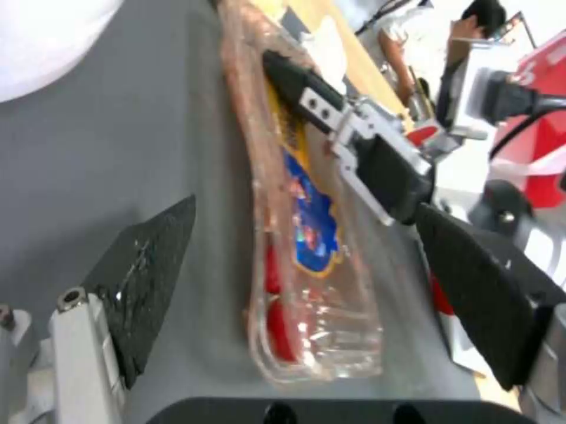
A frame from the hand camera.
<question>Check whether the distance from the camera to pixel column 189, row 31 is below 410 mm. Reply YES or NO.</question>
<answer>YES.</answer>
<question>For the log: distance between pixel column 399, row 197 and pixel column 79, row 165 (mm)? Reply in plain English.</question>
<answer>Estimated: 163 mm.</answer>
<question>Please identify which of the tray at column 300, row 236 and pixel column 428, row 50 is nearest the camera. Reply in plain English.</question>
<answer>The tray at column 300, row 236 is nearer the lens.</answer>
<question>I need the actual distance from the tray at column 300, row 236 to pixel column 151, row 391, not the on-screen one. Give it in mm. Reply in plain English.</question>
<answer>It comes to 88 mm.</answer>
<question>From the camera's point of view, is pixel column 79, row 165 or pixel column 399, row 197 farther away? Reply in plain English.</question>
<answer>That's pixel column 399, row 197.</answer>
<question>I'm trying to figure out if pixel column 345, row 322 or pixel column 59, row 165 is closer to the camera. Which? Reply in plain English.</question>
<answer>Should be pixel column 59, row 165.</answer>
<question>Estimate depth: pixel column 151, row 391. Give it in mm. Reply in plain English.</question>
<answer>I'd say 108 mm.</answer>
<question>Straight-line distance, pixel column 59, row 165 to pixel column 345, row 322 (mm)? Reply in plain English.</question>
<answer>Around 151 mm.</answer>
